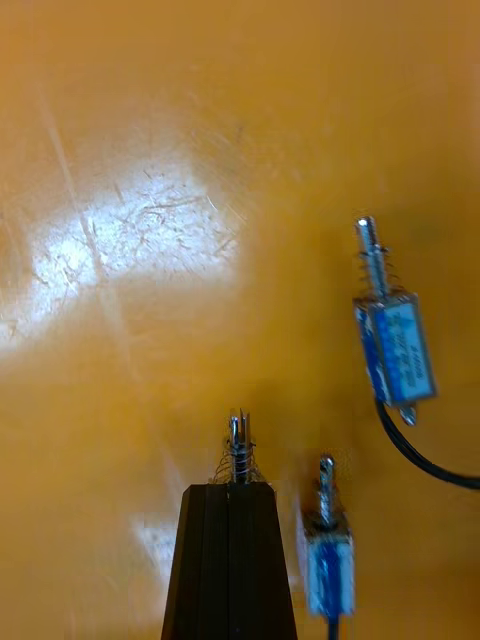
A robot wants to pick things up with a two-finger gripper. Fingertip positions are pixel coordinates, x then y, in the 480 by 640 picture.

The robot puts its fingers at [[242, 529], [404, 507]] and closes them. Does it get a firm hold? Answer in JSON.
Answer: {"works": true}

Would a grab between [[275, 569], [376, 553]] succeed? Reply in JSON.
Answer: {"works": true}

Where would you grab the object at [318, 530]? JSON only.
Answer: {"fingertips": [[267, 531], [379, 528]]}

